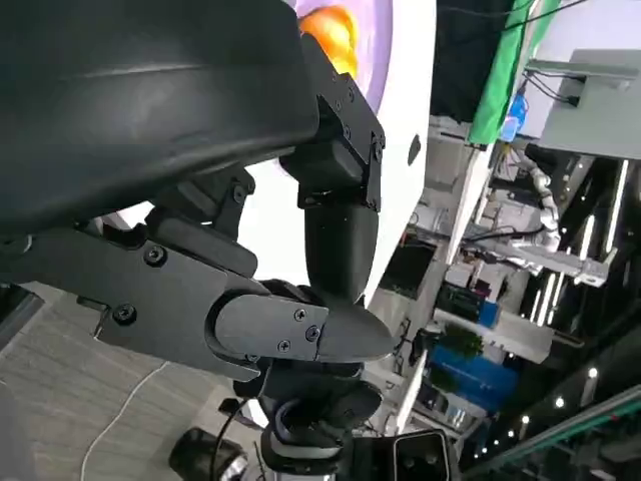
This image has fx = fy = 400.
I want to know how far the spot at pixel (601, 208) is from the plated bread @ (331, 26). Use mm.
4970 millimeters
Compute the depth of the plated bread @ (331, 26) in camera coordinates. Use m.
0.281 meters
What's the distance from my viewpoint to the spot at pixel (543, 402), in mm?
4123 millimeters
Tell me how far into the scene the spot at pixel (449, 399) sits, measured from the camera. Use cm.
468.9 centimeters
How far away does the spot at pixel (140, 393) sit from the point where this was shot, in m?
1.233 meters
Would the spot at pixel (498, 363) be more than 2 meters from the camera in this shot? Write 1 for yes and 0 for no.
1
